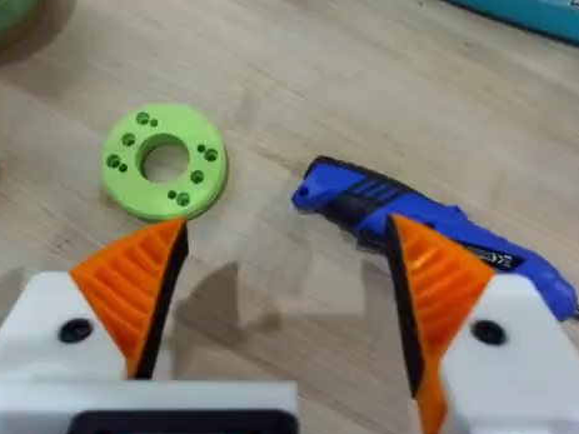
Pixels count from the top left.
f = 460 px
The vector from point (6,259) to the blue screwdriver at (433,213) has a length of 29.8 cm.
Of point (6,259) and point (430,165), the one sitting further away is point (430,165).
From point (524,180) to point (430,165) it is 7.6 cm.
